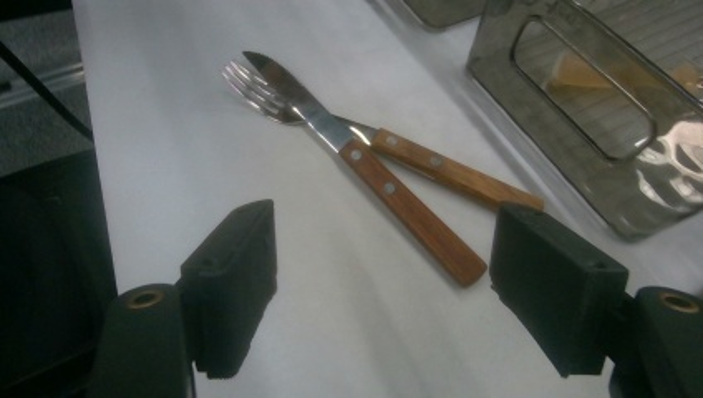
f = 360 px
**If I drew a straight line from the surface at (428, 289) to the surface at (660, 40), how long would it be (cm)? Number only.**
25.4

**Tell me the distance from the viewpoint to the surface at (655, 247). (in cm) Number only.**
18.5

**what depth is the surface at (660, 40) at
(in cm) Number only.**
25.5

